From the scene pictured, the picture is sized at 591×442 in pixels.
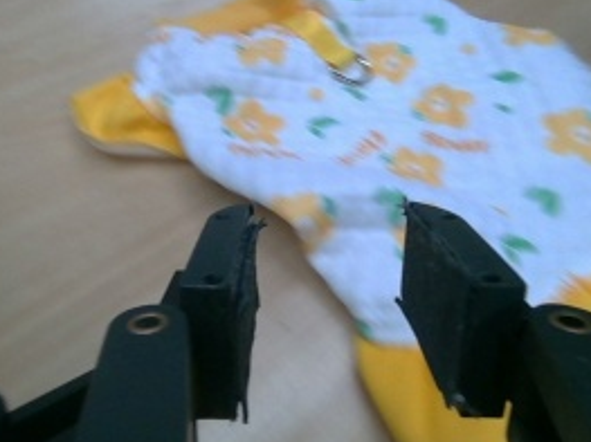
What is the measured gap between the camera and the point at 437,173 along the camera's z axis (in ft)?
0.72

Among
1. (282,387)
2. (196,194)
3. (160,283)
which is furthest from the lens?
(196,194)

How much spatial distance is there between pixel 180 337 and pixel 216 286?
1.0 centimetres

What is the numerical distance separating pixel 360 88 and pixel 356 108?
0.054 feet

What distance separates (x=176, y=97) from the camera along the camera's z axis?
0.23 meters

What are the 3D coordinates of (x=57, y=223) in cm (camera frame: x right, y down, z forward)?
(-10.5, 0.1, 21.2)

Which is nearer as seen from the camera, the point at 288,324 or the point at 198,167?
the point at 288,324

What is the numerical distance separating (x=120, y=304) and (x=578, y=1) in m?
0.33

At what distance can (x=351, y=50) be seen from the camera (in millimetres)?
262

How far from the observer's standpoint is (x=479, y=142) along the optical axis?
0.747ft

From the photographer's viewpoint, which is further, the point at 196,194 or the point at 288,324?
the point at 196,194

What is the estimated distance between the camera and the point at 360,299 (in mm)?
183

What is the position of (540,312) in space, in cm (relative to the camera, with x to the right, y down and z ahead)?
(3.6, 1.3, 7.2)

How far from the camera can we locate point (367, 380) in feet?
0.56

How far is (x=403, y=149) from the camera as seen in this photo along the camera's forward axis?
224 mm

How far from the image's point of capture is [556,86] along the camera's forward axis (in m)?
0.25

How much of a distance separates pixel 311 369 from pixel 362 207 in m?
0.07

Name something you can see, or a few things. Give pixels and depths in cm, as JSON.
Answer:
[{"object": "dress", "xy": [432, 115], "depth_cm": 23.9}]
